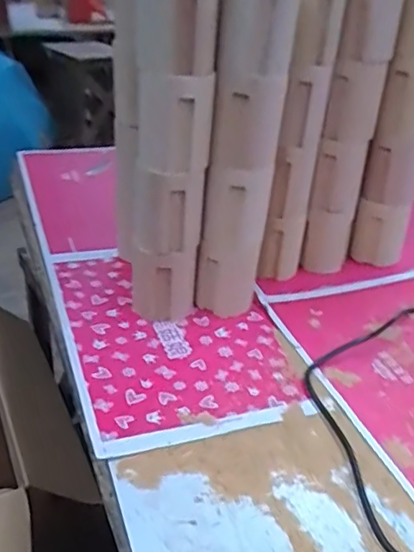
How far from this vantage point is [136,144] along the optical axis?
664mm

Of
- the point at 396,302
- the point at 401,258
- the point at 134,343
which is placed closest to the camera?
the point at 134,343

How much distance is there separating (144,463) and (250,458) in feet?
0.336

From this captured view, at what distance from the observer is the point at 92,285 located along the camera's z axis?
2.602 feet

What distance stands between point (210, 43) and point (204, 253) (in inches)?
9.31

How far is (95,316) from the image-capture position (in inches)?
28.51

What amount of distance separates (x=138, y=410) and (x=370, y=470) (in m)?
0.238

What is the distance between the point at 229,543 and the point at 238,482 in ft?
0.207

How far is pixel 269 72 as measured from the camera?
0.646 m

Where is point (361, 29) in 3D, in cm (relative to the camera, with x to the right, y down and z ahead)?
(19.3, -30.7, 73.2)

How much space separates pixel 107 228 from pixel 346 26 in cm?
78.6

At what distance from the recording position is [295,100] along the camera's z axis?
710 millimetres

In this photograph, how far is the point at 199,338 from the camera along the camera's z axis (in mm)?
695

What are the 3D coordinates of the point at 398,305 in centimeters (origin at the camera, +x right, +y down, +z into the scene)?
(26.5, 4.1, 78.3)

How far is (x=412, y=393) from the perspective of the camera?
63.7cm

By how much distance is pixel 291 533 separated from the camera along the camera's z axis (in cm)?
46.7

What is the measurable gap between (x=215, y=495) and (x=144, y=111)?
43.8 centimetres

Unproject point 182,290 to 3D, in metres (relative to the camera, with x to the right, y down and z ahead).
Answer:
(-0.031, 0.020, 0.731)

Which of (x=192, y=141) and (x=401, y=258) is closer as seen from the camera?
(x=192, y=141)

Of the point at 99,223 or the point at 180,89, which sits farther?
the point at 99,223

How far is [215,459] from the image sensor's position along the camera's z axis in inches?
20.93

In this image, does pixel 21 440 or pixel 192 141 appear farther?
pixel 21 440

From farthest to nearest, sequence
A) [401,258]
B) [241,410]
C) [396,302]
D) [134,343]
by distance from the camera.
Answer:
[401,258] > [396,302] > [134,343] > [241,410]
